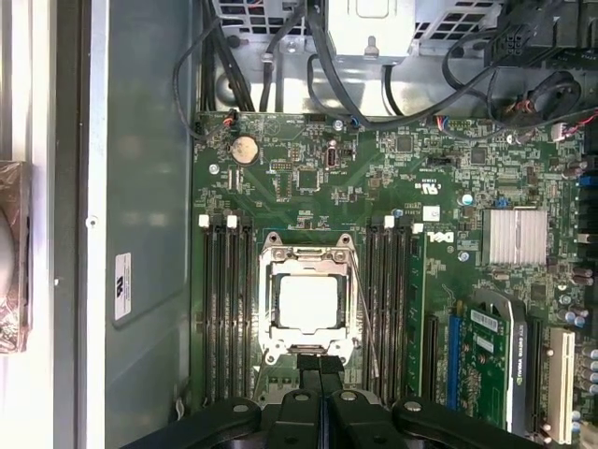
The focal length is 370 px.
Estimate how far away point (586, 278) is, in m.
0.289
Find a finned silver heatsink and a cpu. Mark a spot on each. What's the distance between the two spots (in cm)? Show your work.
Finned silver heatsink: at (514, 235), depth ≈ 28.2 cm
Cpu: at (307, 303), depth ≈ 28.3 cm
Difference in the image plane ≈ 16.7 cm
Depth difference = 28.3 - 28.2 = 0.1 cm
Straight-line distance = sqrt(difference in the image plane^2 + depth difference^2) = sqrt(16.7^2 + 0.1^2) = 16.7 cm
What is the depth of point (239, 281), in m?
0.288
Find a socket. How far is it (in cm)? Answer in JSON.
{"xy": [268, 282], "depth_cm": 28.8}
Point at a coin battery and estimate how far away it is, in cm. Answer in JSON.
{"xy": [244, 149], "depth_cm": 28.1}
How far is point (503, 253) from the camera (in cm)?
28.1
